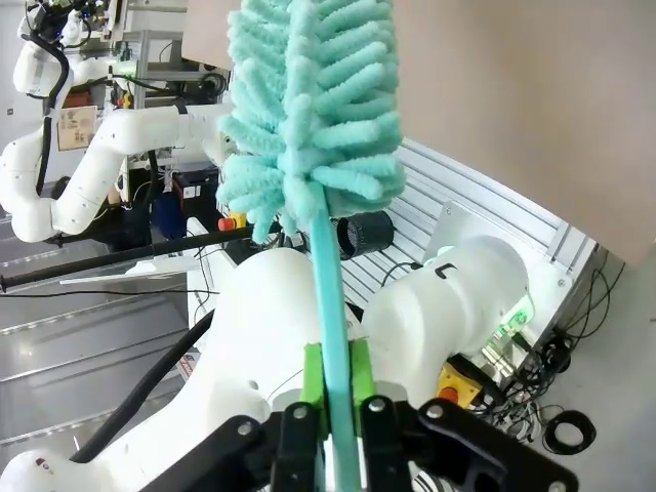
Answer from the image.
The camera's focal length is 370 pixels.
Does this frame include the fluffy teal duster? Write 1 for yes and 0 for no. 1
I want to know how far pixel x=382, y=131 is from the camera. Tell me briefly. I'd say 11.8 centimeters.
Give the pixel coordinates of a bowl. This photo doesn't show any bowl.
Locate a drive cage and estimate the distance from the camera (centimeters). I can't see the drive cage here.
